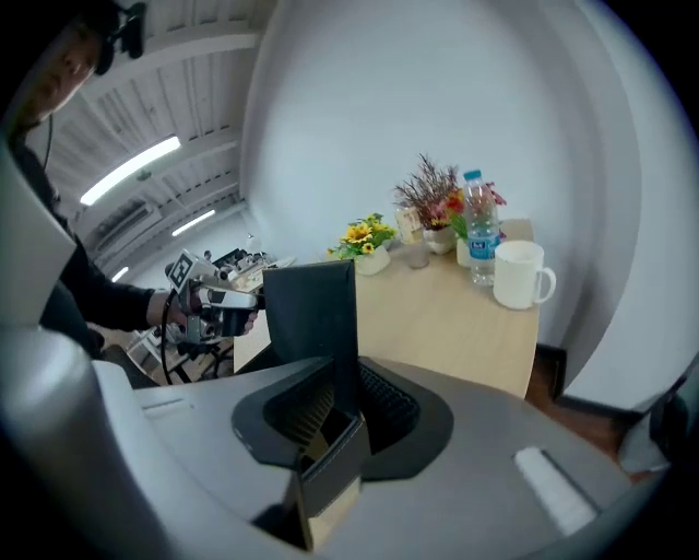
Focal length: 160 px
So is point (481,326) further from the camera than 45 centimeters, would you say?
Nope.

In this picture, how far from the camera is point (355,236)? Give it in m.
0.531 meters.

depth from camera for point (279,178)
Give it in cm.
172.3 centimeters.

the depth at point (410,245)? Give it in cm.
44.0 centimeters.

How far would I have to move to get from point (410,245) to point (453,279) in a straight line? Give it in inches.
5.9 inches.

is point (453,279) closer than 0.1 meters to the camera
Nope.

